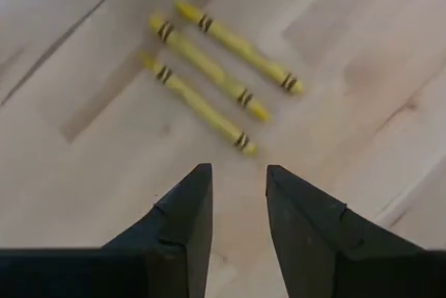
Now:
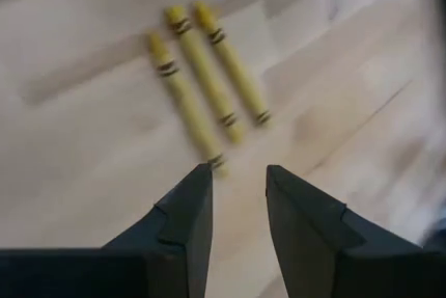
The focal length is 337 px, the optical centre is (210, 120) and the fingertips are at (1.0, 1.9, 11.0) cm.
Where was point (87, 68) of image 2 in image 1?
[100, 100]
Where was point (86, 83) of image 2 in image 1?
[101, 111]
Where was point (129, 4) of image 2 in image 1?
[115, 34]
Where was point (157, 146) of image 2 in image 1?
[175, 143]
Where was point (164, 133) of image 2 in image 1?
[183, 131]
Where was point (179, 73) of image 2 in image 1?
[173, 75]
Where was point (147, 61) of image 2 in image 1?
[147, 75]
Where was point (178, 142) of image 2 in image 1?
[200, 134]
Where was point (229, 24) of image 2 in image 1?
[217, 5]
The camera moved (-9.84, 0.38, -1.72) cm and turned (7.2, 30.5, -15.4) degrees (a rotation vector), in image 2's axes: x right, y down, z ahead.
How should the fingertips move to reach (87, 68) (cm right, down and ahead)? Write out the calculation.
In image 1: (100, 100)
Lens distortion: small
With the camera's turn undone = (100, 100) rotated by (-7.2, -30.5, 15.4) degrees = (-158, 72)
Disparity in x = -158 - 87 = -245 px
Pixels from centre = -158 - 210 = -368 px
Depth = (focal length * move right - pixels from centre * move ahead) / disparity = (337 * (-9.84) - (-368) * (-1.72)) / (-245) = (-3316.08 - 632.96) / (-245) = -3949.04 / (-245) = 16.1 cm
Right of the camera = (x - centre x) * depth / focal length = (87 - 210) * 16.1 / 337 = -5.9 cm
Down from the camera = (y - centre y) * depth / focal length = (68 - 120) * 16.1 / 337 = -2.5 cm
From the fingertips = (right, down, depth) - fingertips = (-5.9, -2.5, 16.1) - (1.0, 1.9, 11.0) = (-6.9, -4.4, 5.1) cm
If I closed now, would that point be between the fingertips? no
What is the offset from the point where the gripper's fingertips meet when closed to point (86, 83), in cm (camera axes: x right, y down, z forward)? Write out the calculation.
In image 1: (101, 111)
Lens distortion: small
With the camera's turn undone = (101, 111) rotated by (-7.2, -30.5, 15.4) degrees = (-163, 87)
Disparity in x = -163 - 86 = -249 px
Pixels from centre = -163 - 210 = -373 px
Depth = (focal length * move right - pixels from centre * move ahead) / disparity = (337 * (-9.84) - (-373) * (-1.72)) / (-249) = (-3316.08 - 641.56) / (-249) = -3957.64 / (-249) = 15.9 cm
Right of the camera = (x - centre x) * depth / focal length = (86 - 210) * 15.9 / 337 = -5.9 cm
Down from the camera = (y - centre y) * depth / focal length = (83 - 120) * 15.9 / 337 = -1.7 cm
From the fingertips = (right, down, depth) - fingertips = (-5.9, -1.7, 15.9) - (1.0, 1.9, 11.0) = (-6.9, -3.6, 4.9) cm
If I closed now, would that point be between the fingertips? no
